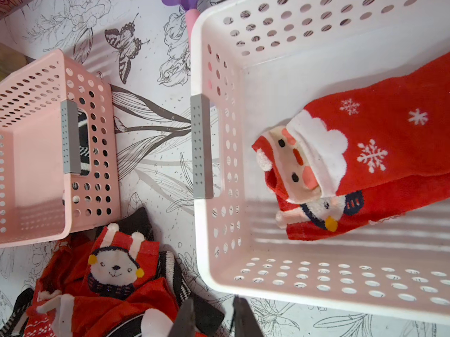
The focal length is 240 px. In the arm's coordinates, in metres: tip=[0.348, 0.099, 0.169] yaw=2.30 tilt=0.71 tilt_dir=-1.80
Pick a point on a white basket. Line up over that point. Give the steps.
White basket: pixel (202, 26)
Where the gripper would land: (283, 248)
Offset right in the image: about -0.047 m
Offset up in the image: about 0.177 m
Image right, in the arm's axes = (cos(yaw), sin(yaw)) = (cos(2.30), sin(2.30)) = (-0.666, 0.746)
Image up, in the arm's axes = (-sin(yaw), cos(yaw)) = (-0.746, -0.666)
Move = offset right * image right + offset up * image up = -0.047 * (-0.666, 0.746) + 0.177 * (-0.746, -0.666) = (-0.101, -0.153) m
Goal = tip + move = (0.348, 0.099) + (-0.101, -0.153) = (0.247, -0.054) m
Length of the move = sqrt((-0.101)^2 + (-0.153)^2) = 0.183 m
Lined up already (within 0.02 m)? 0.183 >= 0.02, so no
